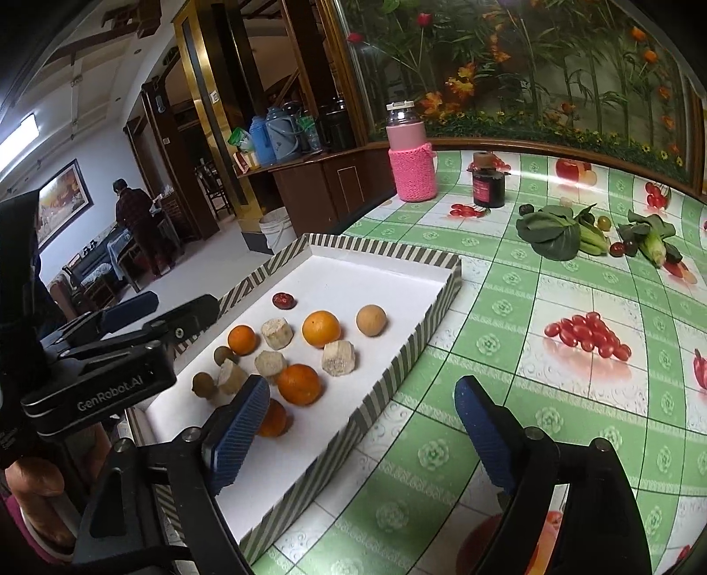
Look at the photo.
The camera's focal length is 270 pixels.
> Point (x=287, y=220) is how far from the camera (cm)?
180.3 cm
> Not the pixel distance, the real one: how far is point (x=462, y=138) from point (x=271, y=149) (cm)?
112.4 cm
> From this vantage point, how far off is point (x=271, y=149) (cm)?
143.3 cm
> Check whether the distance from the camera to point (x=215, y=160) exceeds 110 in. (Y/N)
N
